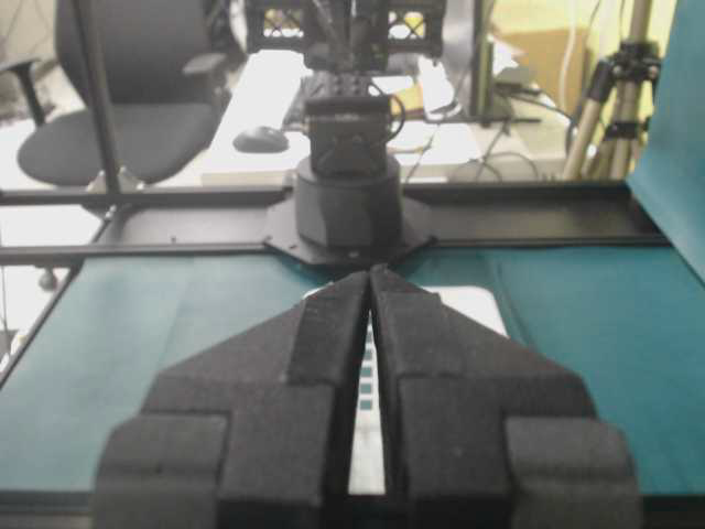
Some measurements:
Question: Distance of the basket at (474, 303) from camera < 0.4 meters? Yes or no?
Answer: no

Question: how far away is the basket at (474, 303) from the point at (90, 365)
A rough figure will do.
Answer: around 0.4 meters

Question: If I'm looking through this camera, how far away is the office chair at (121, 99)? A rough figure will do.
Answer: around 2.0 meters

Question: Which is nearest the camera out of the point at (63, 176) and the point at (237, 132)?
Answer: the point at (237, 132)

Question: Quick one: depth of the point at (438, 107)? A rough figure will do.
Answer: around 1.4 meters

